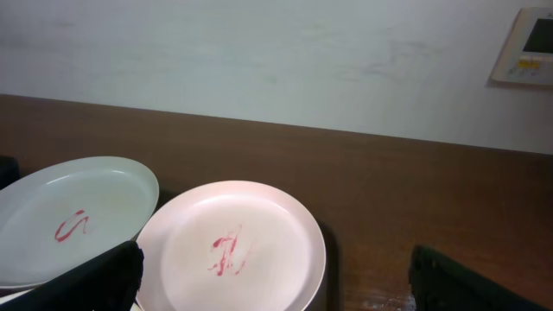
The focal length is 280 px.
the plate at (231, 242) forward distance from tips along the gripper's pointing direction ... 0.163 m
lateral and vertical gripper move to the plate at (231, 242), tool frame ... 0.047 m to the left / 0.140 m down
